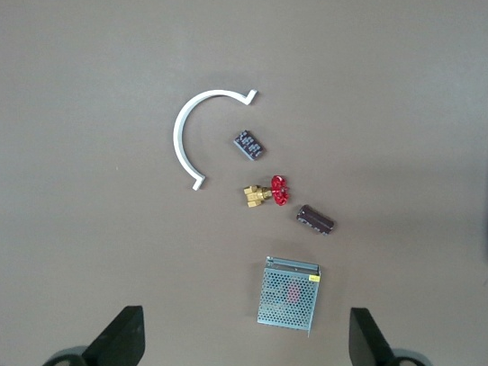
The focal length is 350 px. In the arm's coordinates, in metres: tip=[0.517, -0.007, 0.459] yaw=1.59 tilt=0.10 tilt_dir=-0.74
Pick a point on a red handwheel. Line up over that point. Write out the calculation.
Red handwheel: at (280, 193)
Going straight down, the gripper lands at: (280, 191)
Error right in the picture ≈ 0.001 m
Error up in the picture ≈ -0.004 m
Picture right, in the arm's axes = (cos(yaw), sin(yaw)) = (cos(1.59), sin(1.59)) = (-0.019, 1.000)
Picture up, in the arm's axes = (-sin(yaw), cos(yaw)) = (-1.000, -0.019)
Move = error right × picture right + error up × picture up = 0.001 × (-0.019, 1.000) + (-0.004) × (-1.000, -0.019) = (0.004, 0.001) m
New position = tip + move = (0.517, -0.007) + (0.004, 0.001) = (0.521, -0.006) m
Distance to move = √(0.004² + 0.001²) = 0.004 m
Already lined up (within 0.02 m)? 0.004 < 0.02, so yes
